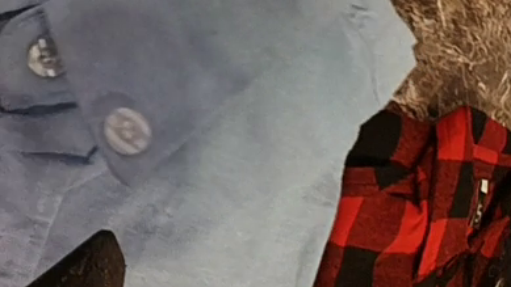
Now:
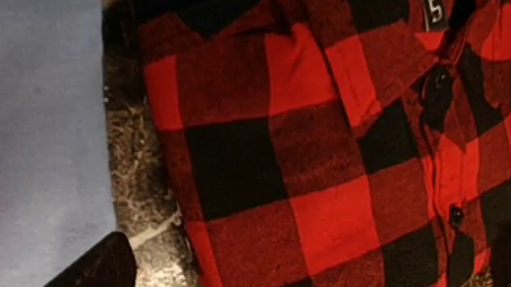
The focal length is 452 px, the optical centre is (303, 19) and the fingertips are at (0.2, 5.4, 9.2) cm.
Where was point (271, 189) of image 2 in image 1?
out of view
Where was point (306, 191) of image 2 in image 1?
out of view
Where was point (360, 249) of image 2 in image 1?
out of view
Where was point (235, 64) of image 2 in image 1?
[383, 213]
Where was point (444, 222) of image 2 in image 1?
out of view
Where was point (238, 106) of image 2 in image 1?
[372, 241]
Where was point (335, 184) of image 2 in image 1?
out of view
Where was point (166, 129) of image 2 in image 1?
[335, 243]
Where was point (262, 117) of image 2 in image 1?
[378, 251]
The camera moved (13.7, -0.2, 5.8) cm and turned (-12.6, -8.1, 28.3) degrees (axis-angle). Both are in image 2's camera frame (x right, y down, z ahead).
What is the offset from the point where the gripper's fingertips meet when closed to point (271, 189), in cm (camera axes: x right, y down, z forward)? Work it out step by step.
Same point in image 1: out of view, so can't triangulate
Estimated depth ≈ 17.4 cm
Right of the camera ≈ -1.3 cm
Down from the camera ≈ 6.9 cm
From the fingertips = (right, down, depth) - fingertips = (-1.3, 6.9, 17.4) - (0.2, 5.4, 9.2) = (-1.5, 1.5, 8.2) cm
Is that point where the fingertips would close? no
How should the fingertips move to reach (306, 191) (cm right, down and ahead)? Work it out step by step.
Same point in image 1: out of view, so can't triangulate
Estimated depth ≈ 18.0 cm
Right of the camera ≈ 0.1 cm
Down from the camera ≈ 7.2 cm
From the fingertips = (right, down, depth) - fingertips = (0.1, 7.2, 18.0) - (0.2, 5.4, 9.2) = (-0.1, 1.8, 8.8) cm
Is that point where the fingertips would close? no
